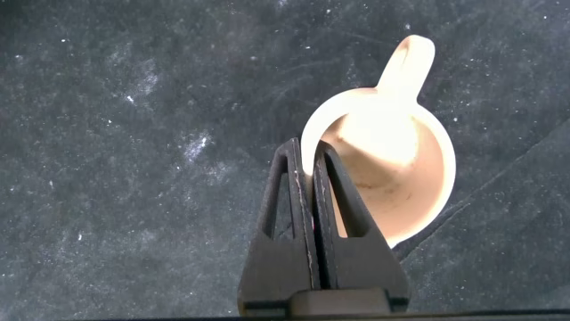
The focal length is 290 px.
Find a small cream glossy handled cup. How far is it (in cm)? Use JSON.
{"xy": [386, 136], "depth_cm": 11.8}
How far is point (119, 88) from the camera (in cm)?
12.4
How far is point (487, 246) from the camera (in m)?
0.156
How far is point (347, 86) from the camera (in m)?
0.128
